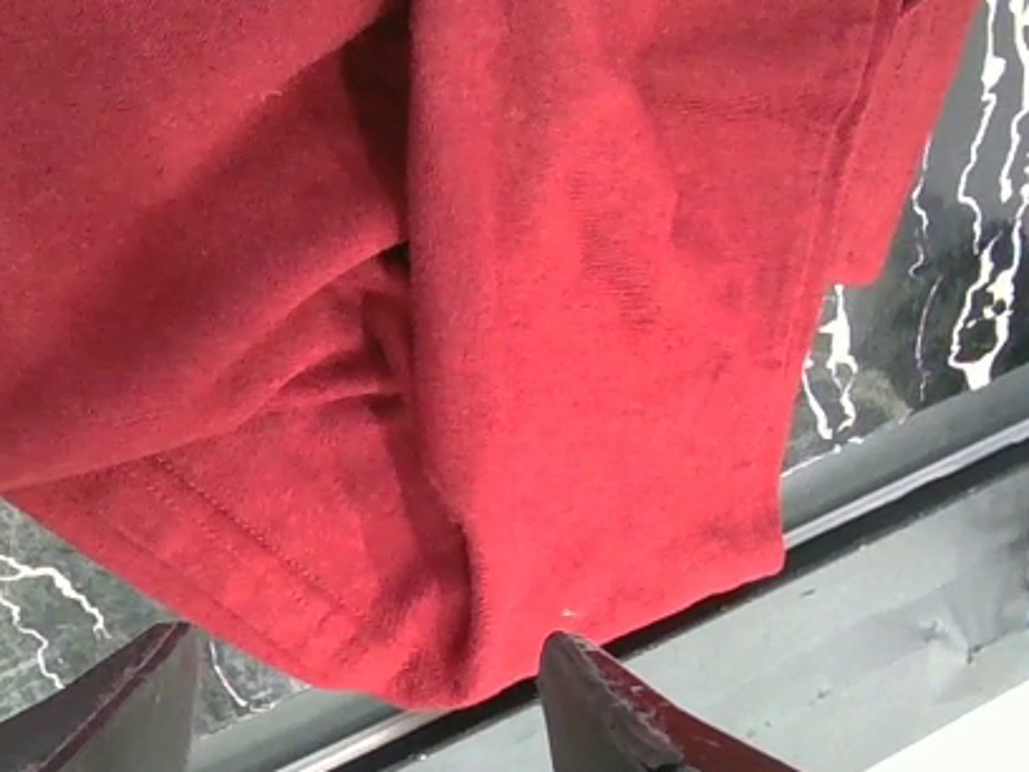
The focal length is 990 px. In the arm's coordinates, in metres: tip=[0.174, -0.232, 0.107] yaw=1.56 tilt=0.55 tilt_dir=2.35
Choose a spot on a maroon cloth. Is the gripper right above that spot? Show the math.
Maroon cloth: at (21, 208)
Where the gripper would land: (211, 430)
Error right in the picture ≈ -0.036 m
Error up in the picture ≈ 0.056 m
Picture right, in the arm's axes = (cos(yaw), sin(yaw)) = (cos(1.56), sin(1.56)) = (0.011, 1.000)
Picture up, in the arm's axes = (-sin(yaw), cos(yaw)) = (-1.000, 0.011)
Move = error right × picture right + error up × picture up = -0.036 × (0.011, 1.000) + 0.056 × (-1.000, 0.011) = (-0.056, -0.035) m
New position = tip + move = (0.174, -0.232) + (-0.056, -0.035) = (0.118, -0.267) m
Distance to move = √((-0.056)² + (-0.035)²) = 0.066 m
Lined up (within 0.02 m)? 0.066 ≥ 0.02, so no
